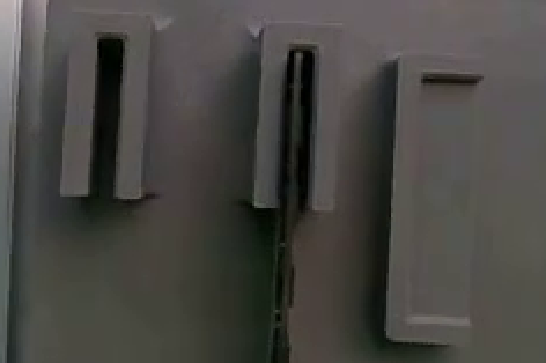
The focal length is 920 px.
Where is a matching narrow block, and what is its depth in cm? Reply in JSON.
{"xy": [433, 139], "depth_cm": 18.7}
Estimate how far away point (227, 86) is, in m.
0.20
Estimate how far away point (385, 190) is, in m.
0.19
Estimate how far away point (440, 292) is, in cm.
18.5
